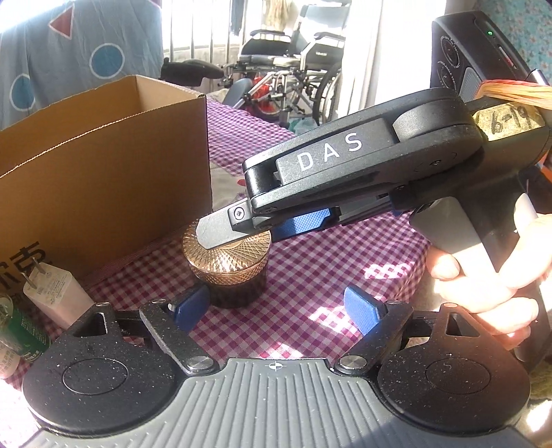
Estimate the distance between the camera and pixel (429, 227).
A) 41 centimetres
B) 11 centimetres
C) 6 centimetres
D) 21 centimetres

B)

Of pixel (376, 270) and pixel (233, 285), which one is farther from the camera?
A) pixel (376, 270)
B) pixel (233, 285)

A)

Is it the case that pixel (413, 51) is closer to the camera than pixel (314, 104)?
A) Yes
B) No

A)

What distance separates pixel (174, 32) from the camera?
A) 24 centimetres
B) 52 centimetres
C) 112 centimetres

C)

how far away is pixel (330, 20) from the camera in this shot
A) 71 centimetres
B) 111 centimetres

B)

how far away is pixel (174, 32) from pixel (330, 20)
A) 54 centimetres
B) 90 centimetres

B)

